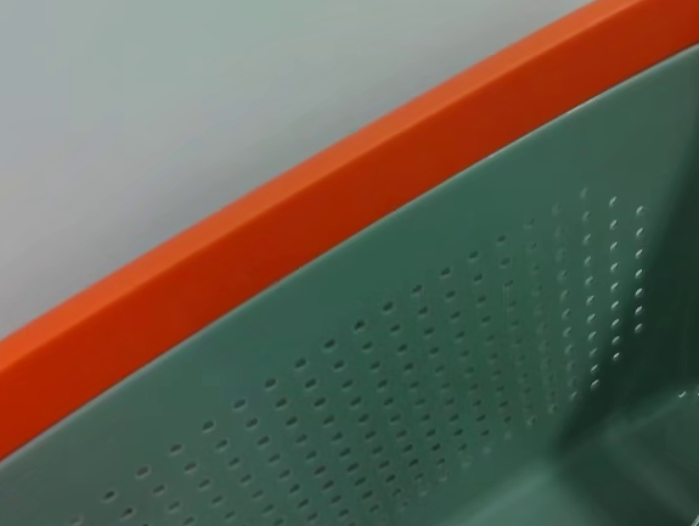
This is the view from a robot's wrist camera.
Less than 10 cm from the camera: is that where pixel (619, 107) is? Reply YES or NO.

NO

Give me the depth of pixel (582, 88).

Around 20.1 cm

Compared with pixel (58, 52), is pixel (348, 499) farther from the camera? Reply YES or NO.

YES

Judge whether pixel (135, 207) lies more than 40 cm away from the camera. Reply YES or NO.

NO

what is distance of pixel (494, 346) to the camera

Around 24.7 cm

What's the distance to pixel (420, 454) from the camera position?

Around 26.2 cm

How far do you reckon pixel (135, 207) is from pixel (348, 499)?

Around 12.4 cm

